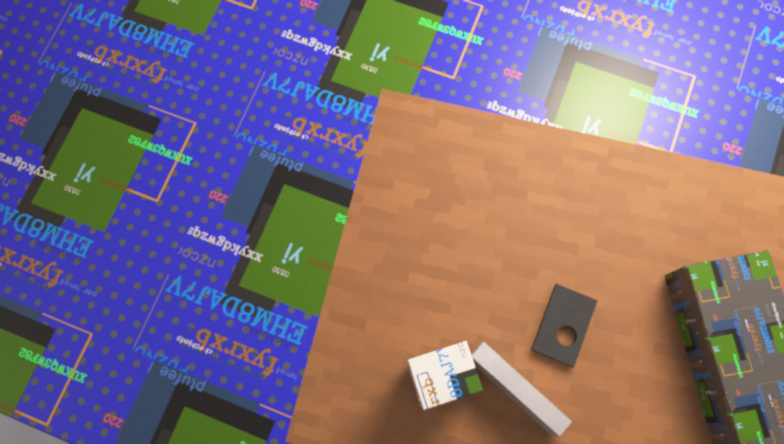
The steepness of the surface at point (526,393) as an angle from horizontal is 0 deg.
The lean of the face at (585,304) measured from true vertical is 90 deg.
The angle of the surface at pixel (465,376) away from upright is 90 deg.
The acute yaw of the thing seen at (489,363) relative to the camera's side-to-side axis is 43 deg.
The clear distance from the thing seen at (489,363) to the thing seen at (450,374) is 0.8 centimetres.
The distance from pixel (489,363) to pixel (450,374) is 9.6 centimetres.
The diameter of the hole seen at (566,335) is 2.2 centimetres.
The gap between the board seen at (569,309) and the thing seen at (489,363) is 3.4 centimetres.
